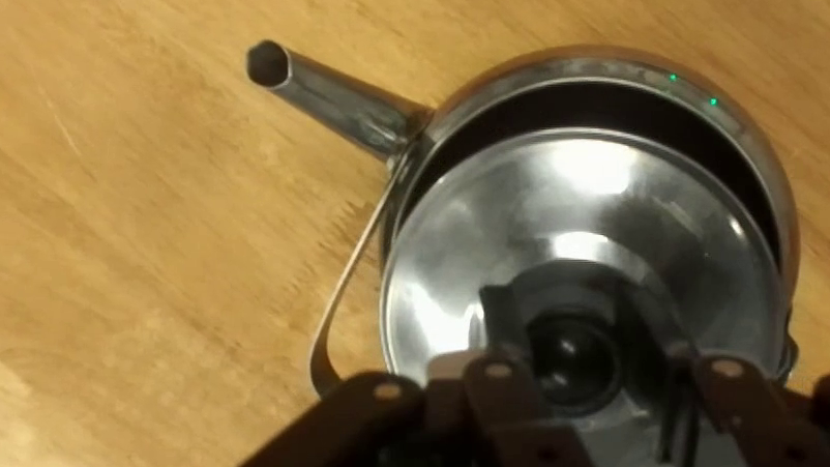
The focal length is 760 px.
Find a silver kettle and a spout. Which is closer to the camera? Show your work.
Silver kettle: at (584, 222), depth ≈ 17.6 cm
Spout: at (367, 115), depth ≈ 20.7 cm
Comparison: 17.6 < 20.7
Closer to the camera: silver kettle
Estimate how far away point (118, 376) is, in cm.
31.0
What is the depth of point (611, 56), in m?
0.197
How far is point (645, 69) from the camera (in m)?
0.193
